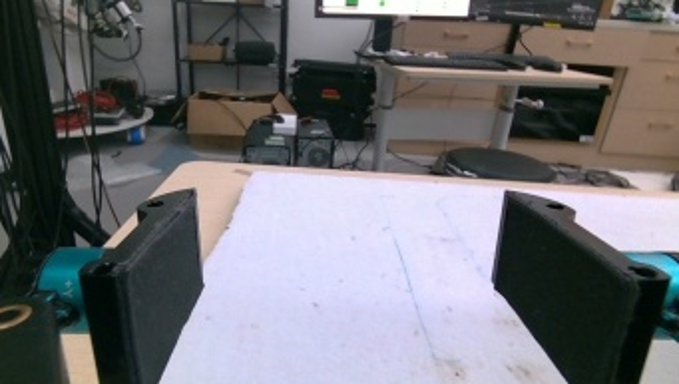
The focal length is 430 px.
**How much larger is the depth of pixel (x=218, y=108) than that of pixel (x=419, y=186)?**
2015mm

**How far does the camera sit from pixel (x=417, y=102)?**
2712mm

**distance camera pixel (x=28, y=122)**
971mm

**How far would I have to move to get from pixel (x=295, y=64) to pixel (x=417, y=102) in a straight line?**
845mm

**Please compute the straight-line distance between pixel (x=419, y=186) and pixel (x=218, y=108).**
2218mm

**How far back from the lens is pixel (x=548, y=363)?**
233mm

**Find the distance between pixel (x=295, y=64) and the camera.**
2888mm

